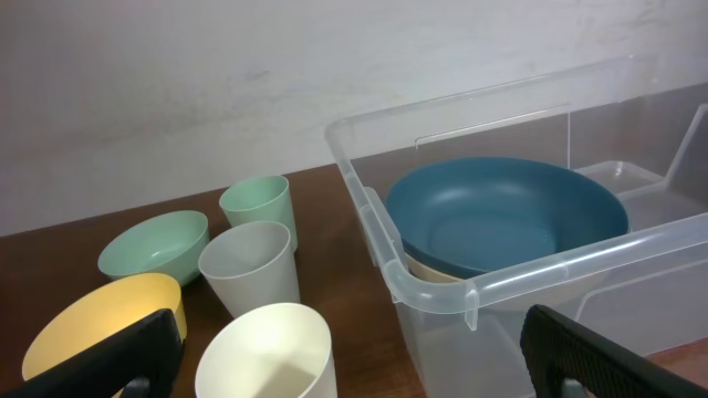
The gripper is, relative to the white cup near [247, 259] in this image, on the right.
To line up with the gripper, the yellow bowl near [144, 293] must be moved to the right in this image.
